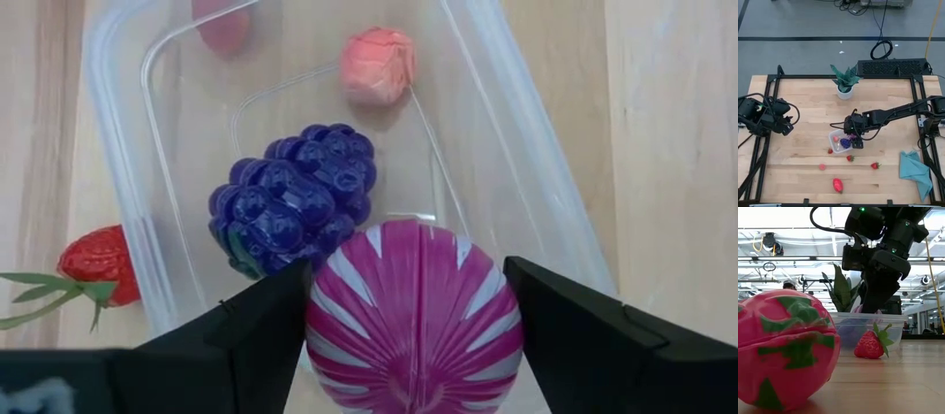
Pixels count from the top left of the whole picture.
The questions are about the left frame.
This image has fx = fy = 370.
Please check if the fingers are aligned to the peach-pink fruit located at column 377, row 65 within 2 cm. True or false?

False.

How far forward until the jaws are level with the peach-pink fruit located at column 377, row 65?

4.6 cm.

